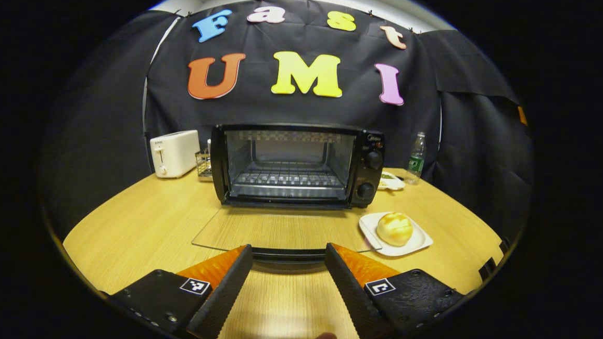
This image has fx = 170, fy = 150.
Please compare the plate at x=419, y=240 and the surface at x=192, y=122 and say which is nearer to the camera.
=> The nearer one is the plate at x=419, y=240.
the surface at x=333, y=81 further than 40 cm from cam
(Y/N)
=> Y
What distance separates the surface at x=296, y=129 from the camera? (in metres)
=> 0.27 m or so.
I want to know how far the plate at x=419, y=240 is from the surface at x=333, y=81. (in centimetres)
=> Approximately 76 cm.
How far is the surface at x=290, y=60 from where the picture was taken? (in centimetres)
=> I'd estimate 62 cm.
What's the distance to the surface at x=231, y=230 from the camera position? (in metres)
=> Its depth is about 0.26 m.
